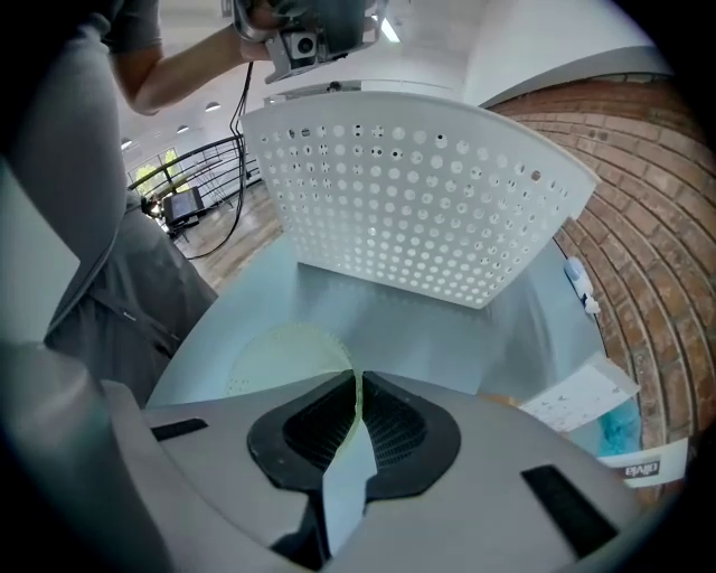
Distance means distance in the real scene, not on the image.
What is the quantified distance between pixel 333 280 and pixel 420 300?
125 millimetres

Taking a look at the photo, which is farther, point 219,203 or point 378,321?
point 219,203

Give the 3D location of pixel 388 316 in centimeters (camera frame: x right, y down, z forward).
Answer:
(3.8, 3.6, 21.3)

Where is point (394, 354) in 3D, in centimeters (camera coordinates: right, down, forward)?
(4.1, 7.6, 18.6)

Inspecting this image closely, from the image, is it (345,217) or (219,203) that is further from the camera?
(219,203)

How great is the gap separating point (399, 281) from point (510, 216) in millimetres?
146

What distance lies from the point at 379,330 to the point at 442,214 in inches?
5.70

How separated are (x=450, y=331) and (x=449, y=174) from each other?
179 millimetres

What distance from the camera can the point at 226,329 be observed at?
19.3 centimetres

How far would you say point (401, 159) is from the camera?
0.114m

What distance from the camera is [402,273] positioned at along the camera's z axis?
21.2 centimetres

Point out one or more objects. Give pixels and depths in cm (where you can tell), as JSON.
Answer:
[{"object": "paper sheet", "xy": [576, 397]}, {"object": "table", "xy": [369, 304], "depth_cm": 22.1}, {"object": "basket", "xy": [414, 190], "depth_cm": 13.2}]

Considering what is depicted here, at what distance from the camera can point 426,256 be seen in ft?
0.592

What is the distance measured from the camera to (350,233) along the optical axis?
18.9 cm

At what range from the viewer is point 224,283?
114.4 cm

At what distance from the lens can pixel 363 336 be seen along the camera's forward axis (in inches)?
7.78

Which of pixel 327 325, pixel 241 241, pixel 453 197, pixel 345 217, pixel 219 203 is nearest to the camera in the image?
pixel 453 197

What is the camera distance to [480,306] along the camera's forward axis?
0.209m
